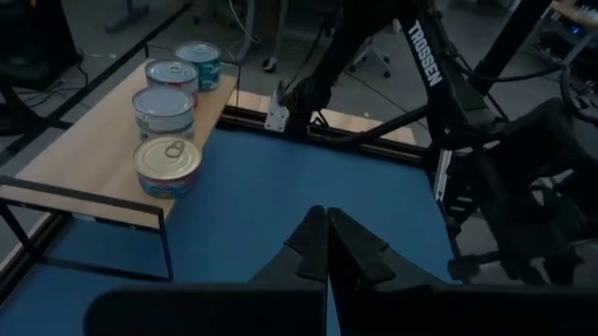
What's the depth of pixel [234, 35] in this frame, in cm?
314.2 cm.

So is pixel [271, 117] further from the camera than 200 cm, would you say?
No.

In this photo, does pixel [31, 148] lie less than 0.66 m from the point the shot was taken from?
No.

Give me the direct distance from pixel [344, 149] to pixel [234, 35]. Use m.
2.835 m.

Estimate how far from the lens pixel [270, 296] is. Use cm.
3.5 cm.

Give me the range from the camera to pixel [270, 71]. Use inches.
108.5 in.

